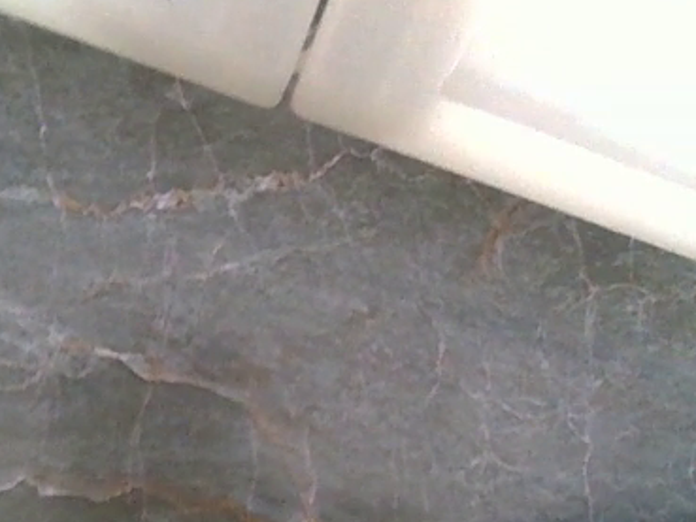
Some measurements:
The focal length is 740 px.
Question: Depth to the surface at (x=125, y=112), please. (in cm) Round it. Just the number.
Answer: 11

Question: Tell me if the surface at (x=166, y=319) is nearer to the camera than 20 centimetres. (yes/no)
Answer: yes

Question: Find the depth of the surface at (x=65, y=19). (in cm) Round it. Just the number.
Answer: 9

Question: Looking at this photo, what's the depth of the surface at (x=12, y=391)? (in cm) Round it. Just the number.
Answer: 10

Question: depth from camera for the surface at (x=255, y=83)
(in cm) Round it. Just the number.
Answer: 9

Question: What's nearer the camera in this picture, the surface at (x=389, y=515) or the surface at (x=246, y=36)?
Answer: surface at (x=246, y=36)

